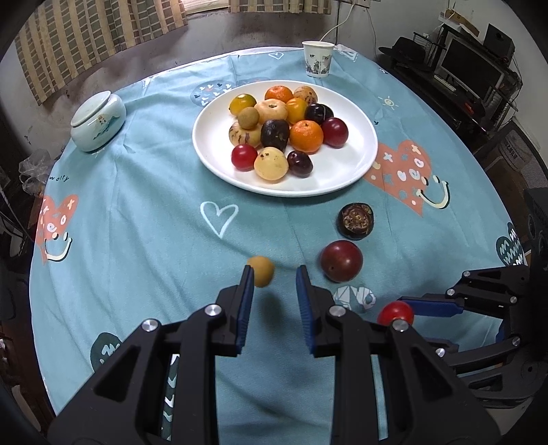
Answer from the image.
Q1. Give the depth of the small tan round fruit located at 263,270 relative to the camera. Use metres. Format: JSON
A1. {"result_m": 0.163}

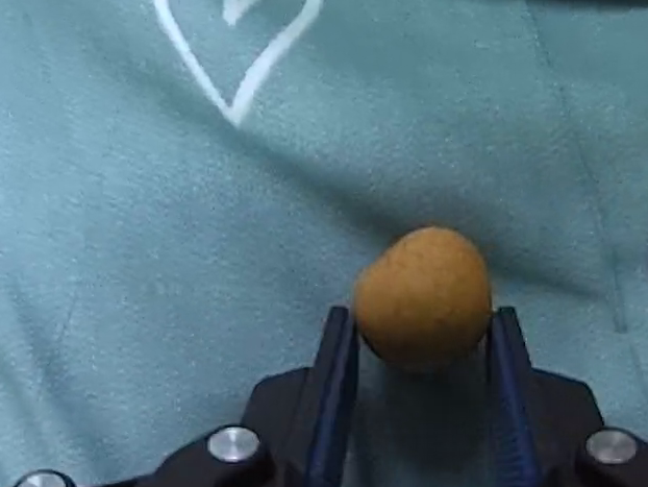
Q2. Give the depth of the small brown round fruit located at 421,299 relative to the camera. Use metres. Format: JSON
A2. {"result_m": 0.110}

